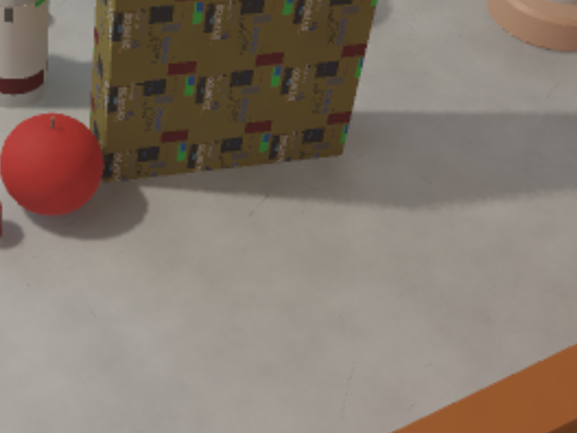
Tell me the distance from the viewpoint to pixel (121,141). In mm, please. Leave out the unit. 1052
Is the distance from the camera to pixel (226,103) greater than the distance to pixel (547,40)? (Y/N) N
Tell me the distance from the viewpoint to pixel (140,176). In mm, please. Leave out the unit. 1085
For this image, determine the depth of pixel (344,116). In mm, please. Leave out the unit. 1108
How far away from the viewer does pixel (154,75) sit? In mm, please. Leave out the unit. 1015
